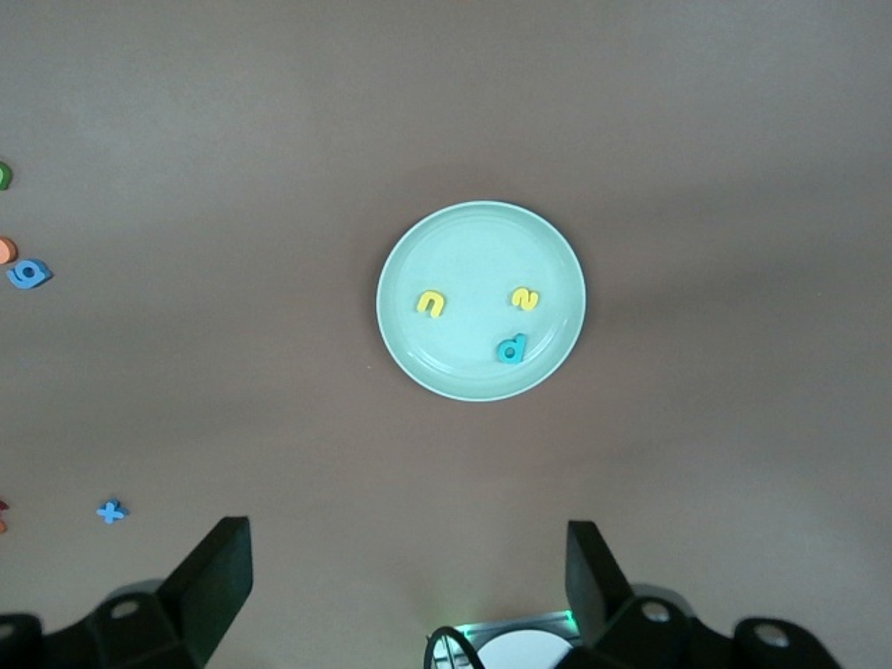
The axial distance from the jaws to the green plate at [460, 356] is 0.39 metres.
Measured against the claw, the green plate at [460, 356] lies right.
